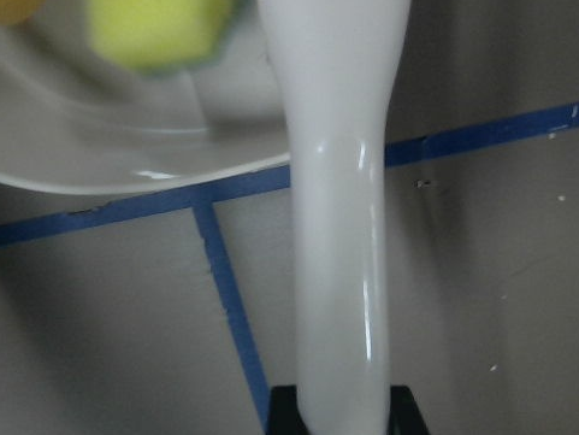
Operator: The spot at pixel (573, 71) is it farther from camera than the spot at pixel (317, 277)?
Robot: yes
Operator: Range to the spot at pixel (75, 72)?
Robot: 9.1in
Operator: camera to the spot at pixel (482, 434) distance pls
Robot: 10.6in
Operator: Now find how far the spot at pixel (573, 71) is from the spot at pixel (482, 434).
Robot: 6.8in
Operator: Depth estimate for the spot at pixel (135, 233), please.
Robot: 10.1in
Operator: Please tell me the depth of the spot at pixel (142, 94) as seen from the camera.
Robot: 9.1in
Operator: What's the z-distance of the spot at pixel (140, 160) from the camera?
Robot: 9.1in
